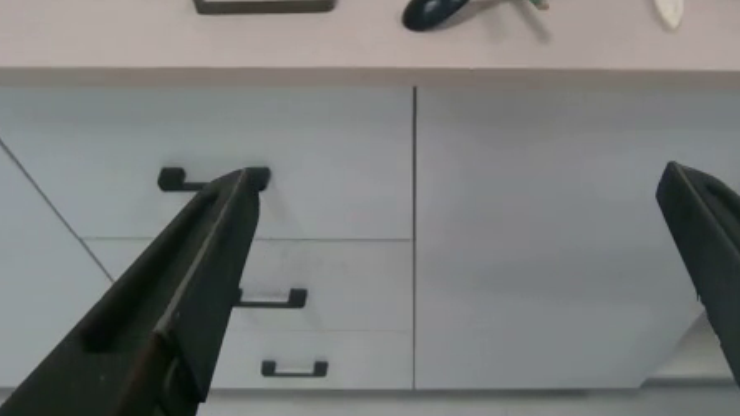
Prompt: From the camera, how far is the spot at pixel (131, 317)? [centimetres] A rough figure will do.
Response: about 9 centimeters

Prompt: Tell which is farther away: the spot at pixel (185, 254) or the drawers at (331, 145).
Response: the drawers at (331, 145)

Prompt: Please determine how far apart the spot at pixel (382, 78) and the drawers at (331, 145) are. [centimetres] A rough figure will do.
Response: about 10 centimeters

